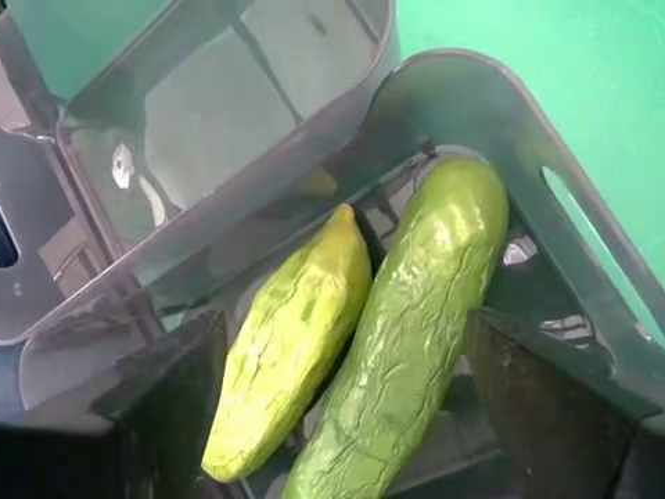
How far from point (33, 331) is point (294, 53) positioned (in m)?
0.169

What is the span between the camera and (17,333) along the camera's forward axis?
17.2cm

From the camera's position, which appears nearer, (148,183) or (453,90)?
(453,90)

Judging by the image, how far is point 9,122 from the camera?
0.226m

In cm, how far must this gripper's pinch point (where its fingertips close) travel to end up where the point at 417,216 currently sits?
6.5

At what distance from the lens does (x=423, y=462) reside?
8.13 inches

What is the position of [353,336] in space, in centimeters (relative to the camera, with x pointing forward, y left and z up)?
(17.9, -0.8, -3.4)

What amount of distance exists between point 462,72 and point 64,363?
0.583 ft

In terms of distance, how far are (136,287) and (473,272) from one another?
135mm

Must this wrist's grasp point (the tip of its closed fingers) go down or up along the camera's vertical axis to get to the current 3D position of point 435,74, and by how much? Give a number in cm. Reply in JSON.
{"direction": "up", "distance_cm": 6.9}

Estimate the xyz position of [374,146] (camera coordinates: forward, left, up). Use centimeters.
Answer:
(17.5, -1.6, 4.0)

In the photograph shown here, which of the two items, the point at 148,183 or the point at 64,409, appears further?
the point at 148,183

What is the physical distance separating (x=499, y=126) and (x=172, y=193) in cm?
17.7

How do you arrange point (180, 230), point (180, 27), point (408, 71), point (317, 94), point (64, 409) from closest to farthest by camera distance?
point (64, 409) → point (408, 71) → point (180, 230) → point (317, 94) → point (180, 27)

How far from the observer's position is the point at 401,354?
16.5 cm

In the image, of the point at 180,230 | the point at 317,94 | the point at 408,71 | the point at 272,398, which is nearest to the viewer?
the point at 408,71

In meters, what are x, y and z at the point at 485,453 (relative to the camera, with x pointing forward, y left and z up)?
(0.195, -0.066, -0.088)

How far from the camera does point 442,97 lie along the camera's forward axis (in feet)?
0.485

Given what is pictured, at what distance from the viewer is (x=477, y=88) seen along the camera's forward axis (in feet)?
0.441

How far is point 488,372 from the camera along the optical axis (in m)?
0.105

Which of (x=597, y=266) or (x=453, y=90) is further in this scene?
(x=597, y=266)

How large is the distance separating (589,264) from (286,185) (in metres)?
0.124

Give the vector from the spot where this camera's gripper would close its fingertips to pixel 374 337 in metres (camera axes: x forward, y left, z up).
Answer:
(0.056, -0.010, -0.014)

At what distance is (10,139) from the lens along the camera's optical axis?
22.4 centimetres

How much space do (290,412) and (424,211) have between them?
0.096 metres

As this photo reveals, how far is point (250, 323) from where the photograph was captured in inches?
7.18

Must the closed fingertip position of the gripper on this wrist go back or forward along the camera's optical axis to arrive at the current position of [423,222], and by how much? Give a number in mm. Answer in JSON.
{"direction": "forward", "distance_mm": 48}
